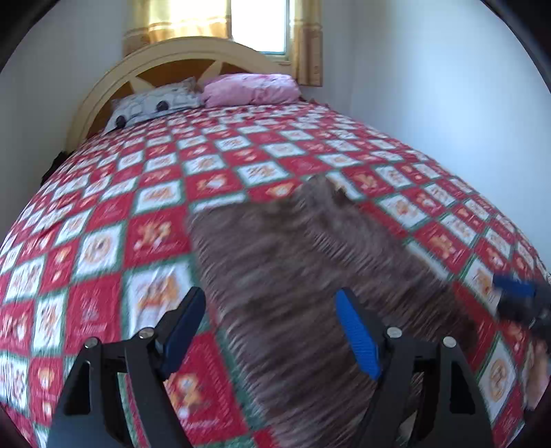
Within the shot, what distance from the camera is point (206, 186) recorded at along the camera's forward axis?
1.055ft

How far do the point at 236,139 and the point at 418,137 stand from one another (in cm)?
147.9

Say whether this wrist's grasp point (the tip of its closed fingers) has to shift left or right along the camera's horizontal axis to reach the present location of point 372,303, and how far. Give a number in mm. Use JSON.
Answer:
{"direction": "right", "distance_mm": 90}

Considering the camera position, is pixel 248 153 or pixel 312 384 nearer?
pixel 312 384

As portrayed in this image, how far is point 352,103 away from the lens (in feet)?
5.12

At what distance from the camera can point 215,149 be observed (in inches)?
17.74

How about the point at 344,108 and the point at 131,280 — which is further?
the point at 344,108

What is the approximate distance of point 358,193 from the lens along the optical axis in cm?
32.1

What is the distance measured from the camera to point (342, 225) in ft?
0.77

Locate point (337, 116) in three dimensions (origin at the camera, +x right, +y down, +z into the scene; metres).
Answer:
(0.312, -0.541, 0.822)

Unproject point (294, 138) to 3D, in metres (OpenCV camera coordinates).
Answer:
(0.068, -0.257, 0.516)

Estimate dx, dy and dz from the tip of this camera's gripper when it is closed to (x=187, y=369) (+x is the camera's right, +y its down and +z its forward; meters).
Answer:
(-0.064, 0.071, 0.004)

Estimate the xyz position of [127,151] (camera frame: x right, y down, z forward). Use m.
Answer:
(-0.430, -0.254, 0.500)

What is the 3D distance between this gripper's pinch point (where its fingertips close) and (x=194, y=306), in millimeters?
51

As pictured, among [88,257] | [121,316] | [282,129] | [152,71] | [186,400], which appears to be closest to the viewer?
[186,400]

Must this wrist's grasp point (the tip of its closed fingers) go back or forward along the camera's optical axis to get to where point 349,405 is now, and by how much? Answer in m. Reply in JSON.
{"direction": "back", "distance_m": 0.027}

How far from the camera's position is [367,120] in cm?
158.5

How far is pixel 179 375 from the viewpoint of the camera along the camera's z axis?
13.0 cm

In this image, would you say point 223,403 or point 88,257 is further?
point 88,257

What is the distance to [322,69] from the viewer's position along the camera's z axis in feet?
3.99

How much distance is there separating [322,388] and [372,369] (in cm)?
7.8

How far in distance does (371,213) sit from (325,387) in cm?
24.2

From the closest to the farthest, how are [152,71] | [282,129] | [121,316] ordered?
[121,316] → [282,129] → [152,71]

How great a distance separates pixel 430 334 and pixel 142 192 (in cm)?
43.0

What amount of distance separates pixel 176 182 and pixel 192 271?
0.20 metres

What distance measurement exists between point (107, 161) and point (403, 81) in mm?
1921

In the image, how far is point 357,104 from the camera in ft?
5.09
